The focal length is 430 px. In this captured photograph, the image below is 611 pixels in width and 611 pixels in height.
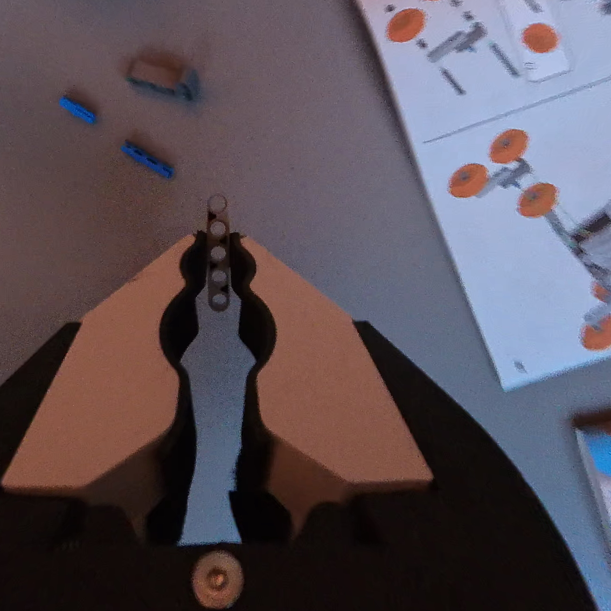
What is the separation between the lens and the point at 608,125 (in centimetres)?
19.6

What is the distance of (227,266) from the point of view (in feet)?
0.46

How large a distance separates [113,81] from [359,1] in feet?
0.36

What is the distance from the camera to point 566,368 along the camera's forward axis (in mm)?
193

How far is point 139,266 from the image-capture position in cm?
17.4

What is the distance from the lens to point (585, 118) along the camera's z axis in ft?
0.64

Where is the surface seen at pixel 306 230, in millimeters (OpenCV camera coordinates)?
(-3, -32, 183)

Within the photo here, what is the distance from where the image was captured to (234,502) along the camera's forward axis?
17.7 cm

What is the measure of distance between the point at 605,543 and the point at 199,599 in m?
0.20

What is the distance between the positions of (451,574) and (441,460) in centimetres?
1.7

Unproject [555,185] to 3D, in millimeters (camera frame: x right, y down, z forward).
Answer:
(95, -50, 194)

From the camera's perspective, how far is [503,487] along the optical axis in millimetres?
72

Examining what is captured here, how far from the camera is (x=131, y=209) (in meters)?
0.17

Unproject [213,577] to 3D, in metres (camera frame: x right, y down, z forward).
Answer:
(-0.012, 0.033, 0.054)

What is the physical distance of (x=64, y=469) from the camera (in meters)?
0.06
